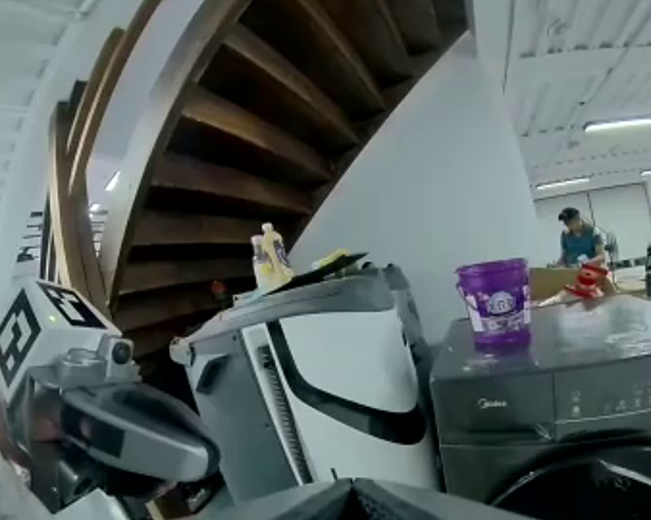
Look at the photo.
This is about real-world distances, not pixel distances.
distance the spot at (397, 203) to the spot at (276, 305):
1.45 metres
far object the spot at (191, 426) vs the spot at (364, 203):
the spot at (364, 203)
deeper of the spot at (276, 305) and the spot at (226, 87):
the spot at (226, 87)
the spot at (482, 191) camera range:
1.80 metres
